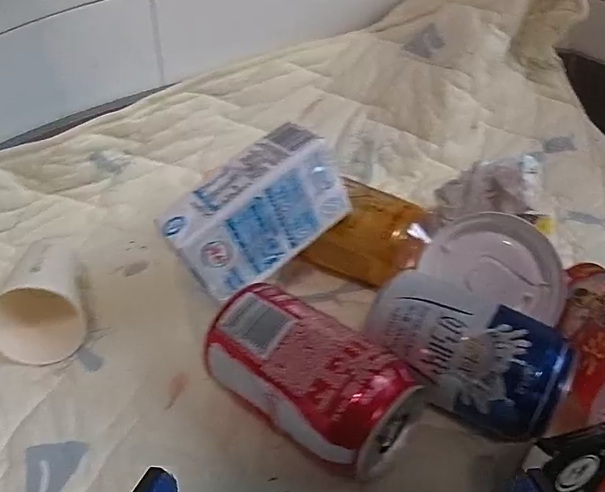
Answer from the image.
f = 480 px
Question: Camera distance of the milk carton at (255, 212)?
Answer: Roughly 27.1 cm from the viewpoint.

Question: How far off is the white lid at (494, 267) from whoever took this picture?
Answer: Its depth is about 28.9 cm.

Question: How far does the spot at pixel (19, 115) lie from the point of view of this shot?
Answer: It's 39.8 cm away.

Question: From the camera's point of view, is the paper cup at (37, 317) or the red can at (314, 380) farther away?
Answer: That would be the paper cup.

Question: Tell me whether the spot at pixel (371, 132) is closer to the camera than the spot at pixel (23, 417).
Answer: no

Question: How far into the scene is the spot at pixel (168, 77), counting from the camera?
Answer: 45.8 cm from the camera.

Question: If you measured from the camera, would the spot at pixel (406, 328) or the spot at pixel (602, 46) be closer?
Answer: The spot at pixel (406, 328) is nearer.

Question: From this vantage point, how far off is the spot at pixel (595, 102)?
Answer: It's roughly 65.4 cm from the lens.

